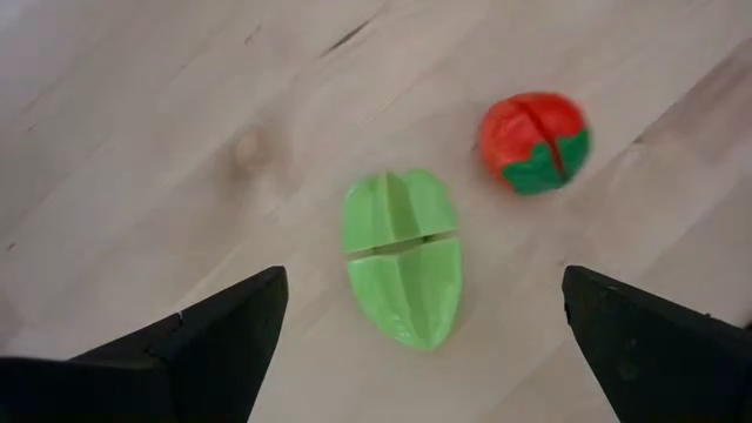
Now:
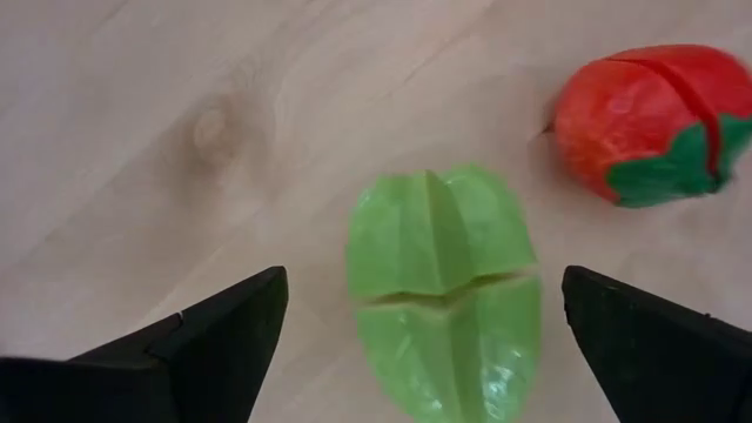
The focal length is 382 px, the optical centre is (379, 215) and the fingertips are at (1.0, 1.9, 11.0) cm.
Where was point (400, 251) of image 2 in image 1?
[372, 223]
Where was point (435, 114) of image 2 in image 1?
[401, 135]
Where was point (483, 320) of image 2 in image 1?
[424, 264]
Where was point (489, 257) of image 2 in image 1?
[427, 225]
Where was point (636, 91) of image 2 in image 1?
[513, 122]
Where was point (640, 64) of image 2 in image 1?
[517, 106]
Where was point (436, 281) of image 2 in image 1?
[391, 238]
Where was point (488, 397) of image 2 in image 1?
[428, 312]
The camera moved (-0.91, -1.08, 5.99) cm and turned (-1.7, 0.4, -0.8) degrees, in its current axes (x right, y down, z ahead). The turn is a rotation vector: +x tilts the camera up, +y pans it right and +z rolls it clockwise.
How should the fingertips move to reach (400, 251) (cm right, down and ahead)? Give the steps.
In image 1: (372, 223)
Lens distortion: small
With the camera's turn undone = (372, 223) rotated by (1.7, -0.4, 0.8) degrees = (369, 212)
Shift in y = 212 - 251 = -39 px
Pixels from centre = 212 - 215 = -3 px
Depth = (focal length · move down - pixels from centre · move ahead) / shift = (382 · (-1.08) - (-3) · 5.99) / (-39) = (-412.56 - (-17.97)) / (-39) = -394.59 / (-39) = 10.1 cm
Right of the camera = (x - centre x) · depth / focal length = (400 - 379) · 10.1 / 382 = 0.6 cm
Down from the camera = (y - centre y) · depth / focal length = (251 - 215) · 10.1 / 382 = 1.0 cm
From the fingertips = (right, down, depth) - fingertips = (0.6, 1.0, 10.1) - (1.0, 1.9, 11.0) = (-0.4, -0.9, -0.9) cm
Between the fingers? maybe
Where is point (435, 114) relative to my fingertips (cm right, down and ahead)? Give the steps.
In image 1: (401, 135)
Lens distortion: small
With the camera's turn undone = (401, 135) rotated by (1.7, -0.4, 0.8) degrees = (400, 123)
Shift in x = 400 - 435 = -35 px
Pixels from centre = 400 - 379 = 21 px
Depth = (focal length · move right - pixels from centre · move ahead) / shift = (382 · (-0.91) - 21 · 5.99) / (-35) = (-347.62 - 125.79) / (-35) = -473.41 / (-35) = 13.5 cm
Right of the camera = (x - centre x) · depth / focal length = (435 - 379) · 13.5 / 382 = 2.0 cm
Down from the camera = (y - centre y) · depth / focal length = (114 - 215) · 13.5 / 382 = -3.6 cm
From the fingertips = (right, down, depth) - fingertips = (2.0, -3.6, 13.5) - (1.0, 1.9, 11.0) = (1.0, -5.5, 2.5) cm
Between the fingers? no
